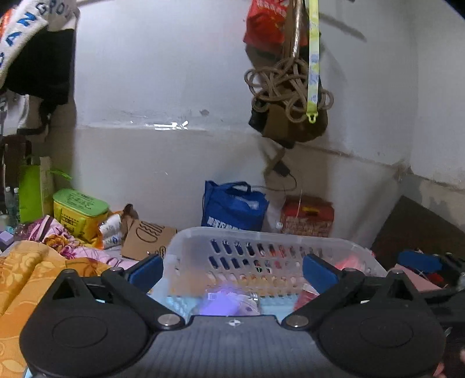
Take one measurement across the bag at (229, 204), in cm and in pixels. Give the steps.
Actual size ≈ 25.8 cm
Endpoints: (203, 202), (267, 208)
Size in the image = √((267 − 203)² + (208 − 202)²) = 64 px
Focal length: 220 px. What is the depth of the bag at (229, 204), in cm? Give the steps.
Depth = focal length × actual size / size in the image = 220 × 25.8 / 64 = 88.7 cm
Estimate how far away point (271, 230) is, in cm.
104.2
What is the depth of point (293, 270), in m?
0.315
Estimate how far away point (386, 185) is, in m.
1.008
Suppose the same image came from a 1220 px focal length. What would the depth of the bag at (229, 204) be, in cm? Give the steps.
Depth = focal length × actual size / size in the image = 1220 × 25.8 / 64 = 491.8 cm
